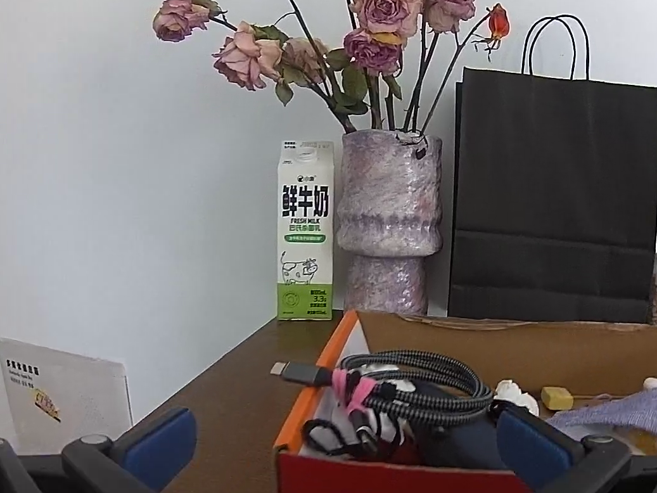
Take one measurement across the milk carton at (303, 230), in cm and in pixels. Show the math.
True size: about 7.0 cm
Edge pixels: (278, 230), (333, 231)
Size in pixels = sqrt((333 - 278)^2 + (231 - 230)^2) = 55 px
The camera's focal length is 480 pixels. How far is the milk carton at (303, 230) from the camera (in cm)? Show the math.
Distance from the camera = focal length * true size / size in pixels = 480 * 7.0 / 55 = 61.1 cm
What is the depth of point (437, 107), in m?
0.608
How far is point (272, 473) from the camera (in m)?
0.282
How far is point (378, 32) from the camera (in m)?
0.427
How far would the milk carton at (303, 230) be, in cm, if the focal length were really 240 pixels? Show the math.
Distance from the camera = focal length * true size / size in pixels = 240 * 7.0 / 55 = 30.5 cm
